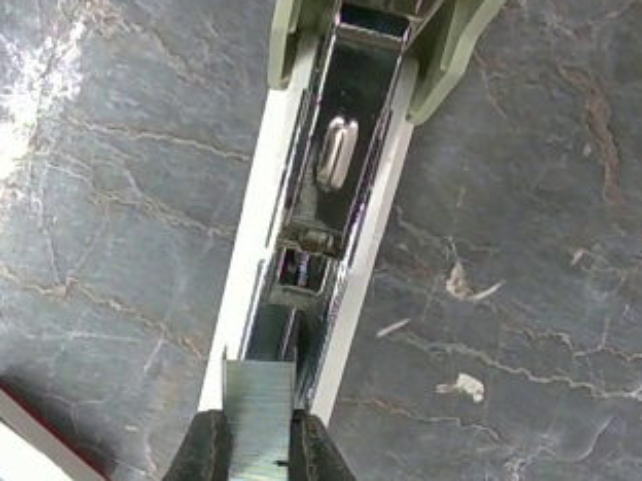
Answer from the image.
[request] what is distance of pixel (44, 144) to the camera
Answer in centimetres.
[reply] 17.4 centimetres
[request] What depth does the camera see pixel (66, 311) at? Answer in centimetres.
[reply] 18.2 centimetres
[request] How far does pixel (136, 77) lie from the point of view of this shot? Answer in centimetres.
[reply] 17.2 centimetres
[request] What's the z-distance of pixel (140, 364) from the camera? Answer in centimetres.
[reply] 18.5 centimetres
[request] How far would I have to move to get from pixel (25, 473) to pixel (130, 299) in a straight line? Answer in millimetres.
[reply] 48 millimetres
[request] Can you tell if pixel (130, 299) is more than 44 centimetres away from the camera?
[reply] no
